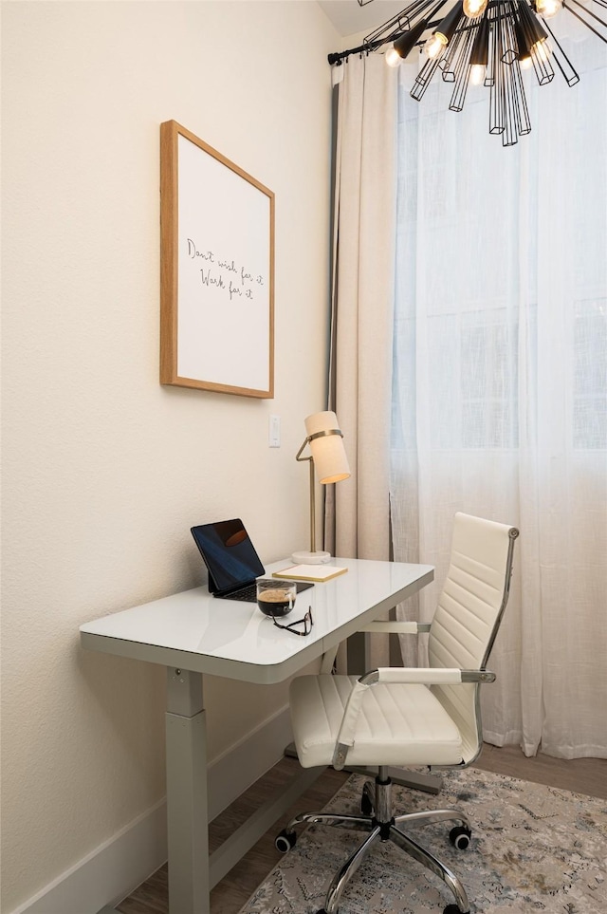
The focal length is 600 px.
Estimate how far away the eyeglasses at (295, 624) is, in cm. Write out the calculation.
Endpoints: (273, 625), (312, 613)
Real size ≈ 9.3 cm
Size in the image = sqrt((312 - 273)^2 + (625 - 613)^2) = 41 px
Depth = focal length * real size / size in the image = 600 * 9.3 / 41 = 136.1 cm
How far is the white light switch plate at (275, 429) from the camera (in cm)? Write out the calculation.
Endpoints: (274, 415), (274, 448)
Real size ≈ 12.5 cm
Size in the image = 448 - 415 = 33 px
Depth = focal length * real size / size in the image = 600 * 12.5 / 33 = 227.3 cm
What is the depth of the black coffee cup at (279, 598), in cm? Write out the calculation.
Endpoints: (256, 597), (296, 597)
Real size ≈ 9.7 cm
Size in the image = 296 - 256 = 40 px
Depth = focal length * real size / size in the image = 600 * 9.7 / 40 = 145.5 cm
